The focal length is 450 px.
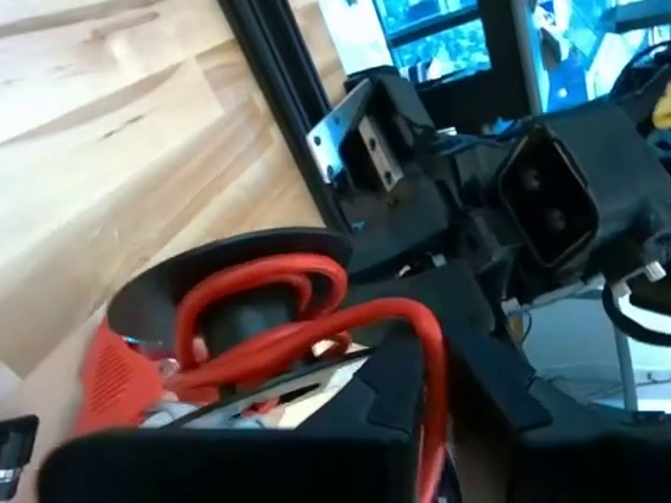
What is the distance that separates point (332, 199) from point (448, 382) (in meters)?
0.36

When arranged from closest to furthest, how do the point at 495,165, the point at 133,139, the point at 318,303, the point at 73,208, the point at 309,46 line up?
the point at 318,303, the point at 495,165, the point at 73,208, the point at 133,139, the point at 309,46

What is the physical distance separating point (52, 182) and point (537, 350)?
1.38 m

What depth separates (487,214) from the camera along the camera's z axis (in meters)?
0.18

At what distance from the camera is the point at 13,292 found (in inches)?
8.49

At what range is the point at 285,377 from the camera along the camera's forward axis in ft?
0.35

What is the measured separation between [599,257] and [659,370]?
11.375ft

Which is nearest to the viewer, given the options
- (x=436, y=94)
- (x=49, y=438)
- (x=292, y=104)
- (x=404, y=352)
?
(x=404, y=352)

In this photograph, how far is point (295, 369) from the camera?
10.8 cm

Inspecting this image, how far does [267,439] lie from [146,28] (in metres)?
0.33

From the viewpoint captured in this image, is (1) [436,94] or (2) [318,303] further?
(1) [436,94]

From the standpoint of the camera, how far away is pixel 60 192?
24.0cm

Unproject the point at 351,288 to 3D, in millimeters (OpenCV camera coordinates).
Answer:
(6, 14, 165)

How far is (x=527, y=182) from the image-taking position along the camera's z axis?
0.16m

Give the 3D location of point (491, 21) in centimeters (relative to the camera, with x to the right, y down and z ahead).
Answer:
(24.0, -35.4, 67.5)

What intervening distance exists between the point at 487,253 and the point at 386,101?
0.08 m

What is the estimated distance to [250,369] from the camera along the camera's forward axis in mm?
105

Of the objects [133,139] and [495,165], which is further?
[133,139]

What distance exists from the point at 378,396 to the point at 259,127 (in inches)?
13.96

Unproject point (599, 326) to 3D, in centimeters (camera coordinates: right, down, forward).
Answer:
(79.9, 22.7, 129.4)

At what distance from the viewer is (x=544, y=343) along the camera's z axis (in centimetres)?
133.8

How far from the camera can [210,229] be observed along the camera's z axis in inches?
12.82

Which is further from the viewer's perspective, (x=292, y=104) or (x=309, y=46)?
(x=309, y=46)
